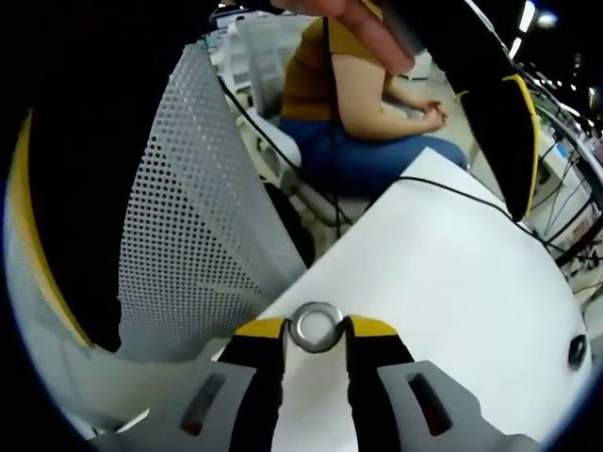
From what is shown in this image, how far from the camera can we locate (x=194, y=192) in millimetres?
90

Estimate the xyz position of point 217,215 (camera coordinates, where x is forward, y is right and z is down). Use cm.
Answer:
(10.1, -4.9, -0.8)

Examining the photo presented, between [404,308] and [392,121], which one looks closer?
[404,308]

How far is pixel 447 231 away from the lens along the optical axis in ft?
0.508

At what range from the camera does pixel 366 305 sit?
0.127 m

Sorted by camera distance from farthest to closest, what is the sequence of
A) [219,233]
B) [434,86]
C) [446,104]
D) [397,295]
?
[434,86]
[446,104]
[397,295]
[219,233]

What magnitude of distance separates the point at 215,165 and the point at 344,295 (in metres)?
0.114

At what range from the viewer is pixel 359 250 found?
0.150m

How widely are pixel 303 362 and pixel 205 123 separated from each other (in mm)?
145

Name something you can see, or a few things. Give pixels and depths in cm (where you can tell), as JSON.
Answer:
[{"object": "grey mesh chair", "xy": [188, 216]}, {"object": "white table", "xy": [452, 274], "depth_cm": 13.2}, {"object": "metal washer", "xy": [317, 309], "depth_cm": 12.1}, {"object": "seated person", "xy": [377, 159]}]

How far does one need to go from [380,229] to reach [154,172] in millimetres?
163

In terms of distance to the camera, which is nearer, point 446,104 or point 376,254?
point 376,254

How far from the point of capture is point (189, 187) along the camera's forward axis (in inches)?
3.44

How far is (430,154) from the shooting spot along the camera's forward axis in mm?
216

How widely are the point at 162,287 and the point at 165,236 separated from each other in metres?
0.040

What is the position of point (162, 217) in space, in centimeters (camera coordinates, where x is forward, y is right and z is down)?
(9.1, -8.1, -0.7)

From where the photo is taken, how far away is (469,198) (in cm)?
16.1

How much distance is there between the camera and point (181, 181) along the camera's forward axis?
0.084 m
